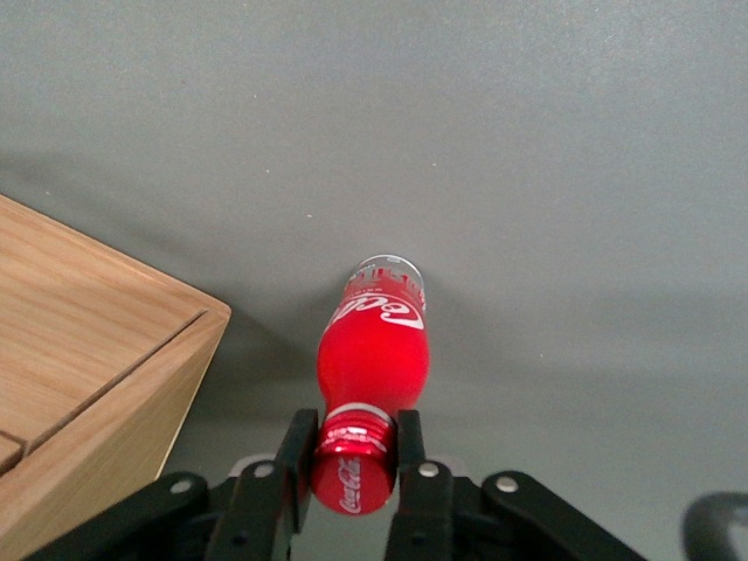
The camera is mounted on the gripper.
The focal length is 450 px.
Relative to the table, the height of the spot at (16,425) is 16.4 cm.
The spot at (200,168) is 0.0 cm above the table.
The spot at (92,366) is 12.0 cm above the table.
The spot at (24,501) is 18.7 cm above the table.
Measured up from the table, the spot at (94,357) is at 11.3 cm.
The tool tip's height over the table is 16.3 cm.
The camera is 29.6 cm above the table.
